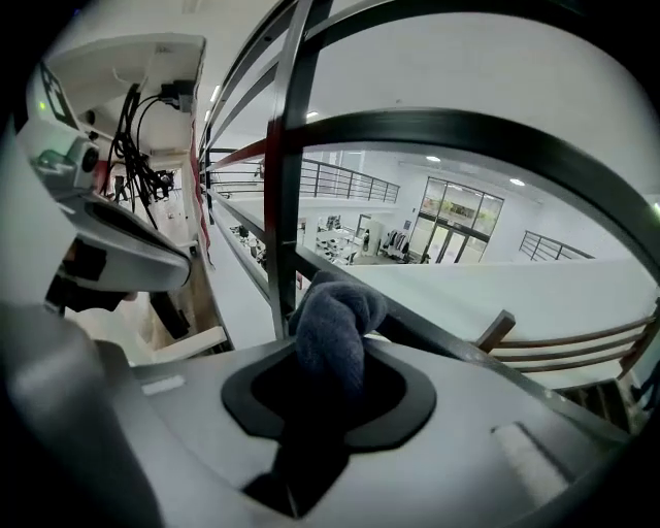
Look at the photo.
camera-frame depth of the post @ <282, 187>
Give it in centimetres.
About 20.6 cm
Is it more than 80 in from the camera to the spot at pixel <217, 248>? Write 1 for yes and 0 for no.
0
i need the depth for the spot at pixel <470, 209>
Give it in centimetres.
About 511.0 cm
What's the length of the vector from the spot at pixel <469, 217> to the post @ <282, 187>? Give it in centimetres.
About 782.6 cm
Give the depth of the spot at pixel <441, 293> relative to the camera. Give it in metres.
About 1.359 m
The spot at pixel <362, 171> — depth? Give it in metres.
About 4.728 m
